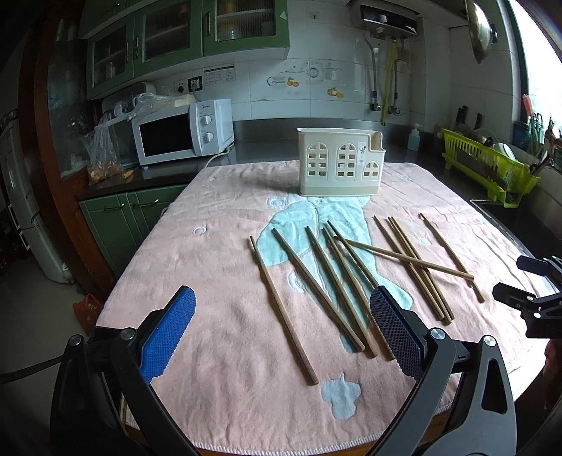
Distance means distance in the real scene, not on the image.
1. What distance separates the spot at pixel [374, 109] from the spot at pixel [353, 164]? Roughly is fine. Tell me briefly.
Somewhere around 93 cm.
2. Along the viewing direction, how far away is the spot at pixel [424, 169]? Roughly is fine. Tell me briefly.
63 cm or so.
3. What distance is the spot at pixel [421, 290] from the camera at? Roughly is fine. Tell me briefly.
Approximately 24 cm.
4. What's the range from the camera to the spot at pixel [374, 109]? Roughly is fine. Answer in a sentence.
Its depth is about 106 cm.
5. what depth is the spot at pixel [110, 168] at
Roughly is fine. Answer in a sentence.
It's roughly 81 cm from the lens.
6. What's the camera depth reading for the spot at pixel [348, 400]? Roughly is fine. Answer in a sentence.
I'd estimate 14 cm.
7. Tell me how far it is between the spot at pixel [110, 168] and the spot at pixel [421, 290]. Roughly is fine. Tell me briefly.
126 cm or so.
